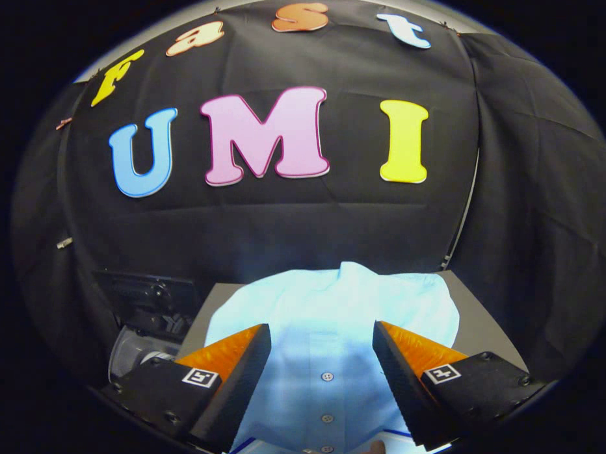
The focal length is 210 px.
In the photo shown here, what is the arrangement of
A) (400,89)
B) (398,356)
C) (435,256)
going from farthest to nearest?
(435,256)
(400,89)
(398,356)

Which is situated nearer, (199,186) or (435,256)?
(199,186)

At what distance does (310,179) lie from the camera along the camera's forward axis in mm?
576

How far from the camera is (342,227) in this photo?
0.635m

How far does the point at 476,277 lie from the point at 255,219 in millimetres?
796

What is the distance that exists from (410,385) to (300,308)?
165mm

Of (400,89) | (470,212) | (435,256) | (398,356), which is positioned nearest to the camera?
(398,356)

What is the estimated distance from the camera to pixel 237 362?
8.7 cm

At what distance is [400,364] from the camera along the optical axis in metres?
0.077

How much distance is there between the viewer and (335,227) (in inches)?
25.00

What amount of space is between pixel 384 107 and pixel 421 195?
1.082 feet

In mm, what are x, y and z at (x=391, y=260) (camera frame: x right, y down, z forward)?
(305, 134, 687)

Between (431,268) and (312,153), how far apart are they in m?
0.650

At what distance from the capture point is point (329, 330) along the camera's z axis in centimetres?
18.3

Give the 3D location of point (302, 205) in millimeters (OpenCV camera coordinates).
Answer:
(-3, -71, 607)

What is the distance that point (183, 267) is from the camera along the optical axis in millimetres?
685

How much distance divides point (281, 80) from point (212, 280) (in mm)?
776

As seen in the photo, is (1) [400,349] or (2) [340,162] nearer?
(1) [400,349]

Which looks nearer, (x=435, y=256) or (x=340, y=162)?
(x=340, y=162)

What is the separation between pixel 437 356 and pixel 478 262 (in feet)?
2.393

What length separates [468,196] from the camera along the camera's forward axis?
1.915 feet

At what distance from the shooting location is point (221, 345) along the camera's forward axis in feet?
0.344

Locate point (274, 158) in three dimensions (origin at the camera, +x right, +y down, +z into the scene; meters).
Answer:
(-0.079, -0.215, 0.550)
